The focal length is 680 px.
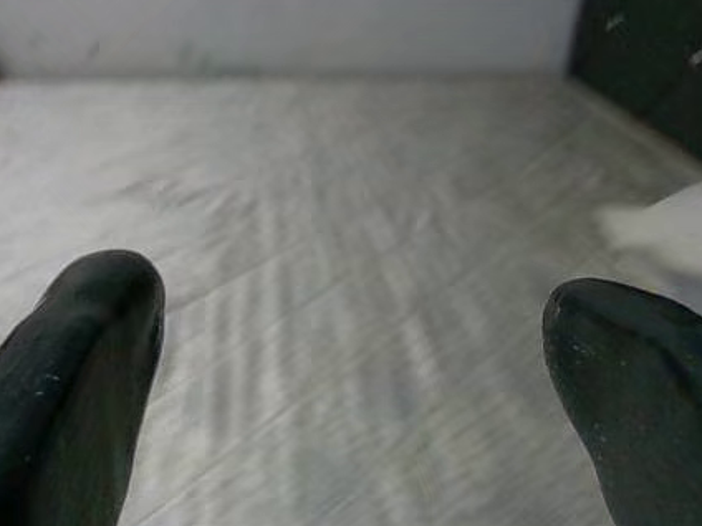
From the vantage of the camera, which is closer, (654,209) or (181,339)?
(181,339)

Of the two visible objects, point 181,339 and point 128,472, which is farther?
point 181,339

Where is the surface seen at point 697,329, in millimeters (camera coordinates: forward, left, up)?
(79, -40, -8)

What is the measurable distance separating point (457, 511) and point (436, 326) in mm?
241

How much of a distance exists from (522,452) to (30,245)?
628 mm

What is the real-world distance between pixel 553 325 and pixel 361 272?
71.2 cm

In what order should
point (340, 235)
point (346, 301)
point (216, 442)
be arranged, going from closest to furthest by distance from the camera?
point (216, 442) < point (346, 301) < point (340, 235)

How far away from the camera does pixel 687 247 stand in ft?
2.419

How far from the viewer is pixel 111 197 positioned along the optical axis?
94.2cm

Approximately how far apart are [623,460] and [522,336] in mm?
662

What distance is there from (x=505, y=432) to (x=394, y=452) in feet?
0.349

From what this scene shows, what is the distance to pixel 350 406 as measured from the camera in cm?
61.9

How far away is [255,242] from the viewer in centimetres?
85.7

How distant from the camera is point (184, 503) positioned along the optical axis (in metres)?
0.515

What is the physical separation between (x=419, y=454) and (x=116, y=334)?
52.6cm

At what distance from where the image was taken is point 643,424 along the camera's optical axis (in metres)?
0.080

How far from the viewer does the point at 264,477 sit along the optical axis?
541mm

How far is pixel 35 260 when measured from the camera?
0.793 metres

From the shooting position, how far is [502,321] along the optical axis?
2.456 feet

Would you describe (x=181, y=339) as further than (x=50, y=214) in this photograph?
No

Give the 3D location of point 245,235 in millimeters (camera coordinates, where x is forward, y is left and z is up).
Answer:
(868, 139, 36)

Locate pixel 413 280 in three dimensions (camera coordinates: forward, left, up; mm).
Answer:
(807, -73, -21)

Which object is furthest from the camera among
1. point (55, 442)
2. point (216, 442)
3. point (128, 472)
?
point (216, 442)
